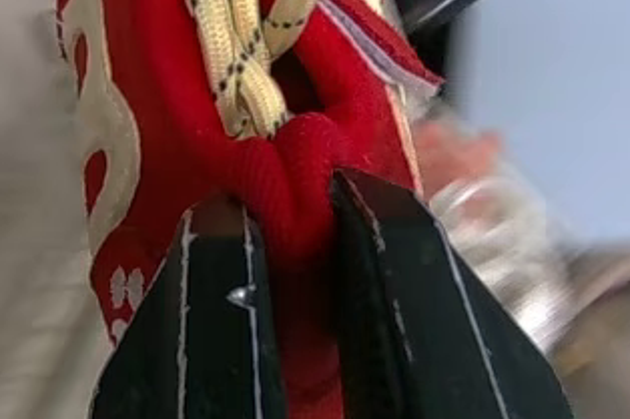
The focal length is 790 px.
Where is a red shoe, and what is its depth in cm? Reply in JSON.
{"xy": [261, 131], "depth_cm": 9.8}
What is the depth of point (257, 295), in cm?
6.9
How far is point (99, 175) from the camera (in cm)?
11.7
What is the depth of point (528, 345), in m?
0.066
